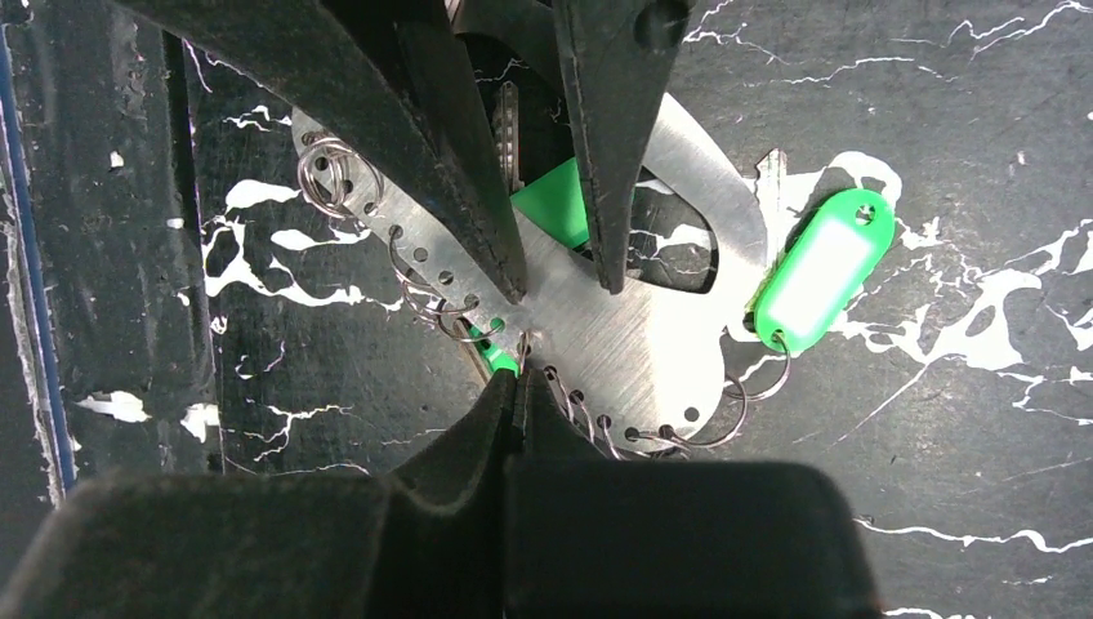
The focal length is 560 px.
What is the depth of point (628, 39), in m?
0.079
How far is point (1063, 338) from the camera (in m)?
0.147
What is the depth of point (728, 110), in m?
0.152
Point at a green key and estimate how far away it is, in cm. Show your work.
Pixel: (837, 252)
Edge pixels: (768, 346), (879, 193)
Span in pixels = sqrt((879 - 768)^2 + (346 - 193)^2) = 189 px
True span ≈ 4.9 cm
Depth = focal length * true span / span in pixels = 560 * 4.9 / 189 = 14.5 cm
